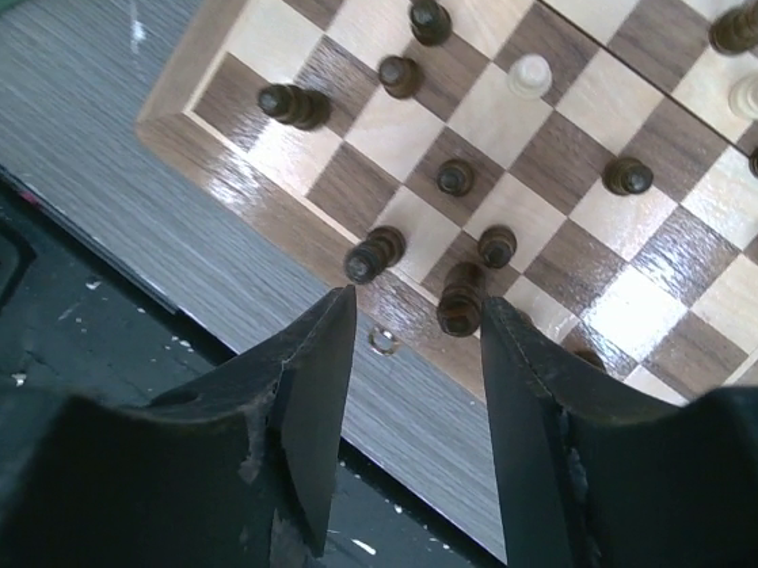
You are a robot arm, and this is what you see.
Input: If the gripper must move away from the dark brown pawn near [738, 31], should it shift left or right in this view?
Output: left
Input: Measuring sideways from the dark brown pawn near [738, 31], which edge of the frame, right or left, could a ruler reach only in the longest distance?
Output: left
